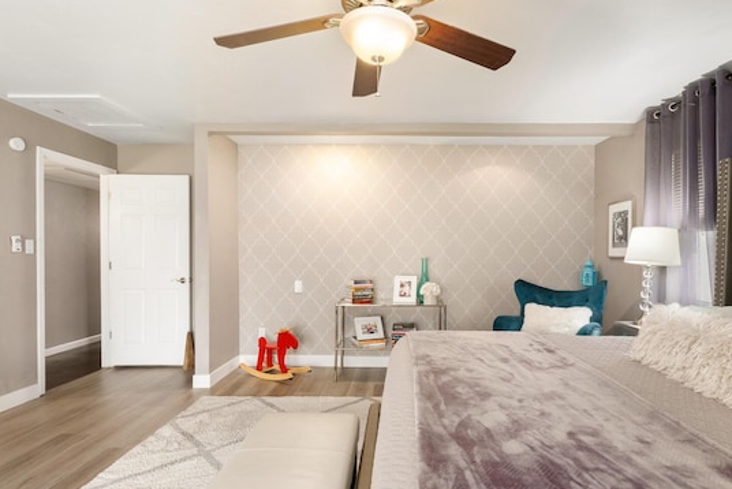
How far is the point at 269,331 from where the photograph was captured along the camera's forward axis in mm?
4220

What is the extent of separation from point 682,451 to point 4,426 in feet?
12.5

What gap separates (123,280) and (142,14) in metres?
3.05

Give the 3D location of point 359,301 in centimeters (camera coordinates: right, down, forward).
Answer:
(-5, 55, 391)

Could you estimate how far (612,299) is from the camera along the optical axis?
3.62 metres

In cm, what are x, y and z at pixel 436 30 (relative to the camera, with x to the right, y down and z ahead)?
(29, -89, 169)

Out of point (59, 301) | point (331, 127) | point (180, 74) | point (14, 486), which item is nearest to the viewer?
point (14, 486)

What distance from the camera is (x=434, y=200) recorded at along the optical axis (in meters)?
4.10

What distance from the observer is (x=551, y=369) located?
4.88ft

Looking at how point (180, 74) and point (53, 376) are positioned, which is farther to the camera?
point (53, 376)

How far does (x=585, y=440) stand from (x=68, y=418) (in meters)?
3.44

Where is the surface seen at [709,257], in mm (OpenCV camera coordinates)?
(2147, 81, 2442)

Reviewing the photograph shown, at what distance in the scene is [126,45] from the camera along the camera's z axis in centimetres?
234

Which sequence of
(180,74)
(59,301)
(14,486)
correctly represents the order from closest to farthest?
(14,486), (180,74), (59,301)

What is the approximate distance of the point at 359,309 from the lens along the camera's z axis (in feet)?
13.7

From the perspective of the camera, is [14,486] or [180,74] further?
[180,74]

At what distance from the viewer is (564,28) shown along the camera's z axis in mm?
2056

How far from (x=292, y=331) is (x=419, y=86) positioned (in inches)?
105

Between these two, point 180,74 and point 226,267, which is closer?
point 180,74

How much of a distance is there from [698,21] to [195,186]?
3611 millimetres

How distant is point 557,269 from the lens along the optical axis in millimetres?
3991

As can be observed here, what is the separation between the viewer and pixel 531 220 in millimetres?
4022

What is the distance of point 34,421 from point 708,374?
3918mm
